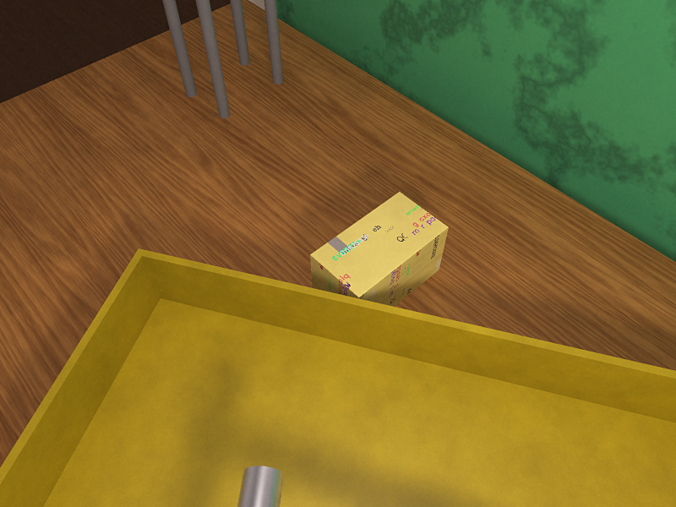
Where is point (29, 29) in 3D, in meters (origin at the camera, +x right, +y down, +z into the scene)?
(-1.325, -0.959, 2.467)

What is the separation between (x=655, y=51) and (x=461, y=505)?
19.06 inches

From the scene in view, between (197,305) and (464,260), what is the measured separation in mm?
292

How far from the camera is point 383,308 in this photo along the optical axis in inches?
20.09

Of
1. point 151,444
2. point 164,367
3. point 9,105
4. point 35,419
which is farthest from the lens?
point 9,105

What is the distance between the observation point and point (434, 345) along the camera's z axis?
0.528 metres

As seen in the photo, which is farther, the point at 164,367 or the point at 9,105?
the point at 9,105

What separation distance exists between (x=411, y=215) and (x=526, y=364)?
18.0cm

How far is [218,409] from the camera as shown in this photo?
52.8 centimetres

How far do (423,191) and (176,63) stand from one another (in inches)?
17.44

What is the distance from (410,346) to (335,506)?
0.509 ft

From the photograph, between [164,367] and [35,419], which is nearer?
[35,419]

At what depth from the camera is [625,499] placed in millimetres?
478

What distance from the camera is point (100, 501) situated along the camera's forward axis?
478 mm

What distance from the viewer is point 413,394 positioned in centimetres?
53.6

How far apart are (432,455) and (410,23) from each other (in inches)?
23.52

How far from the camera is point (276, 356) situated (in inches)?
22.10

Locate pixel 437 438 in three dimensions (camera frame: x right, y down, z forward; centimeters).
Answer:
(8.8, 16.4, 51.1)

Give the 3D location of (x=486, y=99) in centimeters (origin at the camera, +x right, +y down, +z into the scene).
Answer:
(20.4, -21.2, 79.2)

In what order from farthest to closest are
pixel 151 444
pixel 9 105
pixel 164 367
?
pixel 9 105 → pixel 164 367 → pixel 151 444

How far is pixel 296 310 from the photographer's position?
1.797 ft

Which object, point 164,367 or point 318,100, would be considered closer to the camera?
point 164,367

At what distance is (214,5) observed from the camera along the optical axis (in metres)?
2.589
